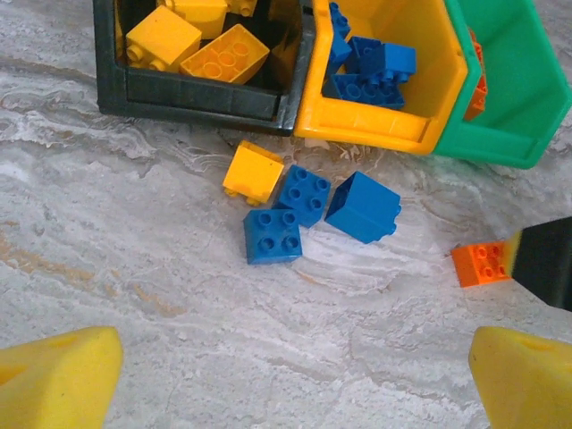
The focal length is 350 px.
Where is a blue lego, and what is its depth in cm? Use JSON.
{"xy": [364, 209], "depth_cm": 23.7}
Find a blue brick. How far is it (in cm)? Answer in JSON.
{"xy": [305, 191], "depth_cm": 24.1}
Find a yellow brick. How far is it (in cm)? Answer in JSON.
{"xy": [253, 174], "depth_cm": 22.6}
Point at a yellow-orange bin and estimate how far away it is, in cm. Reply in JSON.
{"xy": [417, 24], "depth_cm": 29.2}
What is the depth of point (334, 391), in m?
0.22
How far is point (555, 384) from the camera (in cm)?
6.5
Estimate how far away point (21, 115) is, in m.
0.21
